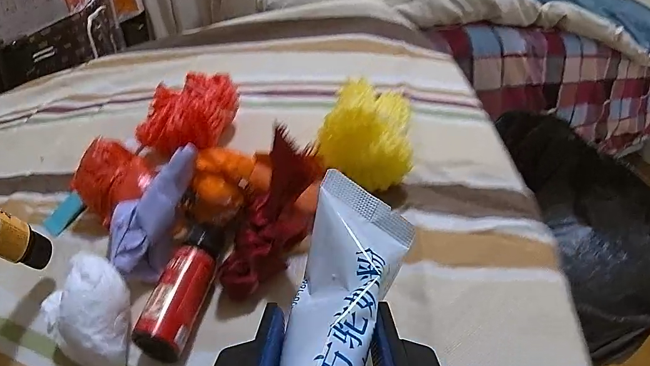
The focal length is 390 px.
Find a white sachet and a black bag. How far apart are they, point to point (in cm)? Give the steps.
White sachet: at (340, 304), depth ≈ 10.6 cm
Black bag: at (615, 217), depth ≈ 37.5 cm
Offset in the image plane ≈ 34.8 cm
Depth offset = 37.5 − 10.6 = 26.9 cm
Distance = √(offset in the image plane² + depth offset²) = √(34.8² + 26.9²) = 44.0 cm
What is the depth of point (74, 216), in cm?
22.5
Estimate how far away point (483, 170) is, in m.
0.238
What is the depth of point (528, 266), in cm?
18.3
